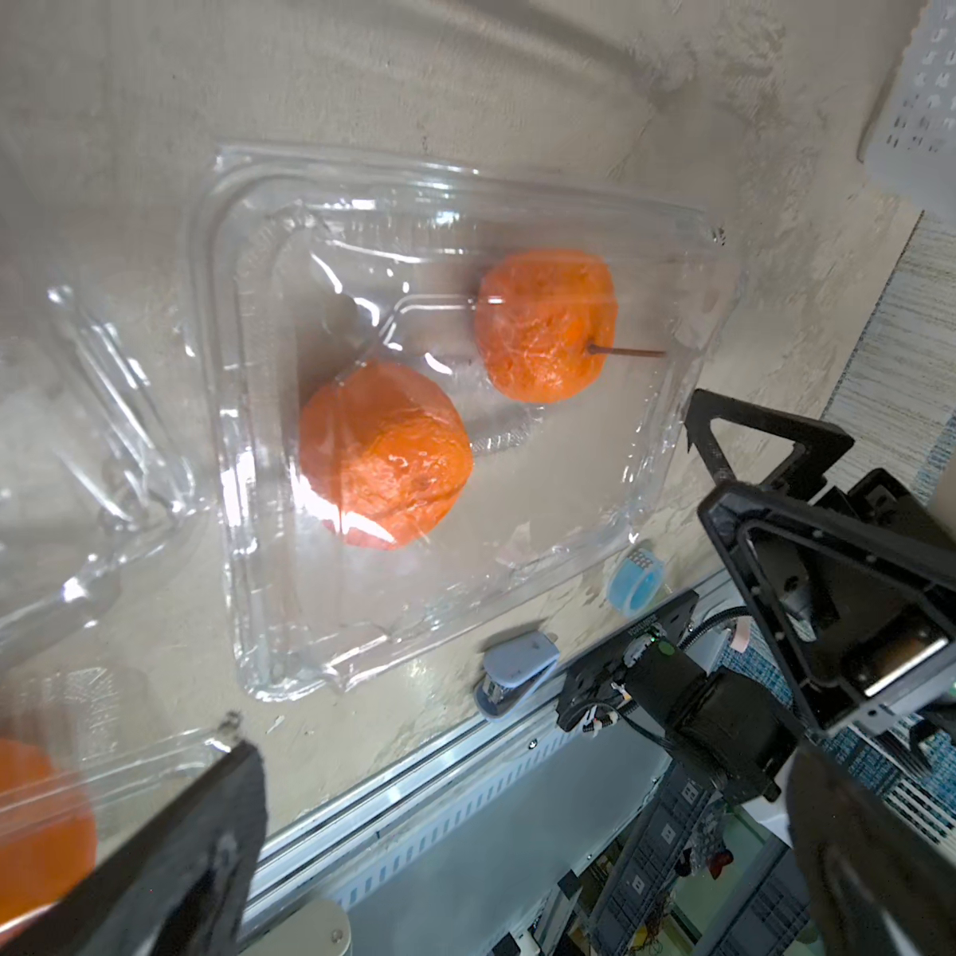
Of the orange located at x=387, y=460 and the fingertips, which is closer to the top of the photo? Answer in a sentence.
The orange located at x=387, y=460 is closer to the top edge than the fingertips.
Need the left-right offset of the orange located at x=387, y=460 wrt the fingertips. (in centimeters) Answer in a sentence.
To line the gripper up with the orange located at x=387, y=460, it needs to move 4.3 centimeters to the left.
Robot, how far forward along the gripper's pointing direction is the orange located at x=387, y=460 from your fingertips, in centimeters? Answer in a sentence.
To be level with the orange located at x=387, y=460, the gripper must still advance 8.2 centimeters.
